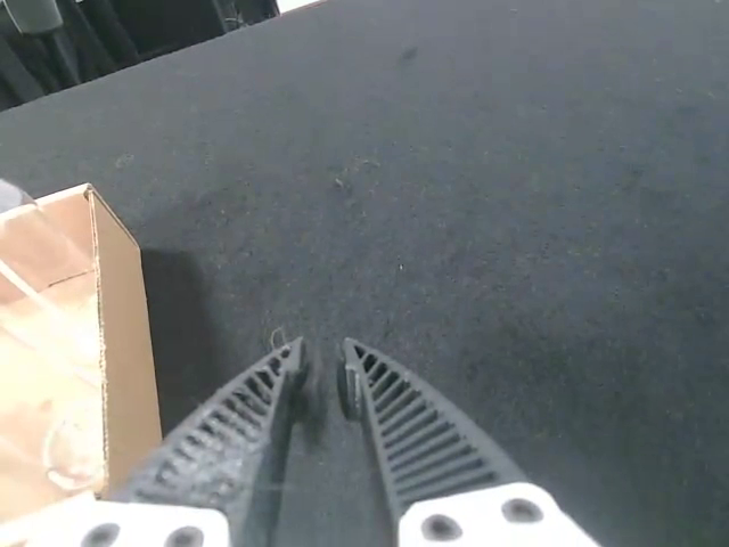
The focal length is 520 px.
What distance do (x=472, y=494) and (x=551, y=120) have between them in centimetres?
23.3

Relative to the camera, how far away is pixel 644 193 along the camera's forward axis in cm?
23.8

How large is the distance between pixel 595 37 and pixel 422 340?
0.21 metres

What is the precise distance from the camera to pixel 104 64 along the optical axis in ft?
2.99

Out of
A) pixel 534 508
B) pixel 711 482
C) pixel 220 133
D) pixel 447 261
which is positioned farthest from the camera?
pixel 220 133

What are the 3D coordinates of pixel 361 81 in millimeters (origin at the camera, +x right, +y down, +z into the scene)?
(2, -112, 311)

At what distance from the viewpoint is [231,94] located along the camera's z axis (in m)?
0.32

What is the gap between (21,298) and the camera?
0.26 m

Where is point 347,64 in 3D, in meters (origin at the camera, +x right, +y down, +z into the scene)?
(-0.006, -0.127, 0.322)

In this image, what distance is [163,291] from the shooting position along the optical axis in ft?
0.83

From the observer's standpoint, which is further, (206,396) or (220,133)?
(220,133)

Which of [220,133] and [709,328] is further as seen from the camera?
[220,133]

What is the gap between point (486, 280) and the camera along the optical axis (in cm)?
22.7

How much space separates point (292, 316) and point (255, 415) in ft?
0.42

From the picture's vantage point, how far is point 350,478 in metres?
0.19

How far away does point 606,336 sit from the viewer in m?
0.21

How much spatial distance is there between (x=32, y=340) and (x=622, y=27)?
0.36 m

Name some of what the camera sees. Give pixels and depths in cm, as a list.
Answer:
- black table (514,172): 25.6 cm
